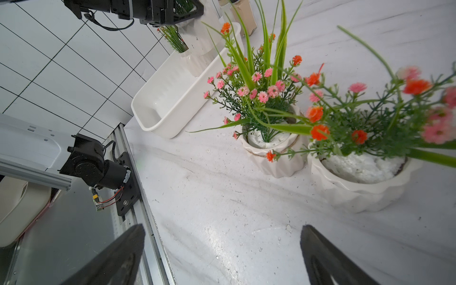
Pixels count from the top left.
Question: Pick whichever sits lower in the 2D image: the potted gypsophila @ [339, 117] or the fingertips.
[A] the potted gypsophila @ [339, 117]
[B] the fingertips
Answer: B

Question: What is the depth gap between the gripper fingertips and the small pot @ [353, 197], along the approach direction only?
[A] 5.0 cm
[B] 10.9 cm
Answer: A

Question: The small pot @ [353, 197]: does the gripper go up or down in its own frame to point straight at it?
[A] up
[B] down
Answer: B

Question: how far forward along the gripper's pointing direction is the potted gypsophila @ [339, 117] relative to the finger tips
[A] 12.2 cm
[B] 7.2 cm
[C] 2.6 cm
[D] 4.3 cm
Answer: D

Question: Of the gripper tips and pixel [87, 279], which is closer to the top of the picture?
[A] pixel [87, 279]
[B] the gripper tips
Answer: B

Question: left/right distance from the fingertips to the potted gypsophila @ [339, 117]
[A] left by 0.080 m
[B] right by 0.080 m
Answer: B

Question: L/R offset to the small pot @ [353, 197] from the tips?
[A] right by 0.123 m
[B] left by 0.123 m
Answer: A

